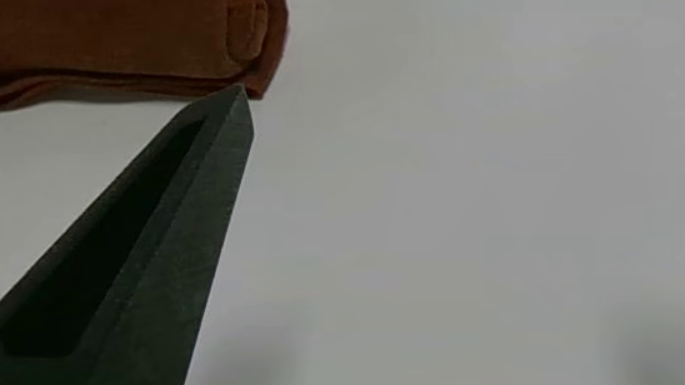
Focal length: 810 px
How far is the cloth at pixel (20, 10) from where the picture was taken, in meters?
Roughly 0.292 meters from the viewpoint.
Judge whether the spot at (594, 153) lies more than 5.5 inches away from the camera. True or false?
True.
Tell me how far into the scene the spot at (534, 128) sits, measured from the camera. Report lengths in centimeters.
Maybe 27.1 centimeters.
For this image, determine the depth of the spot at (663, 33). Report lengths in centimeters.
Approximately 29.6 centimeters.
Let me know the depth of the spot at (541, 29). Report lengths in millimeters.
309 millimeters, roughly.
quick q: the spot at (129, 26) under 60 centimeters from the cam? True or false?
True.
